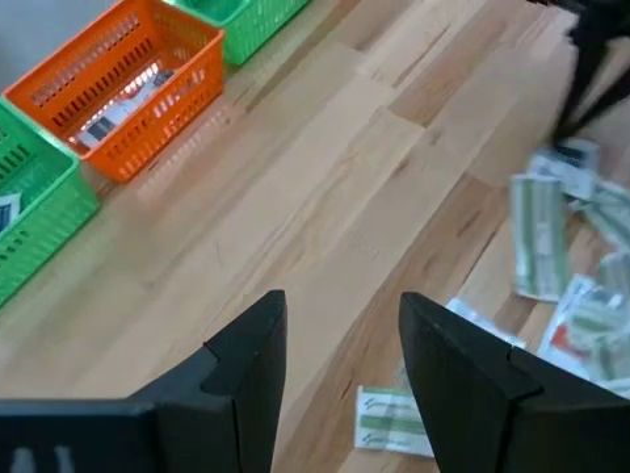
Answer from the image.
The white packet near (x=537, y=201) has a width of 3 centimeters.
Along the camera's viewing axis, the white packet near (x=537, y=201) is 30 centimeters out.
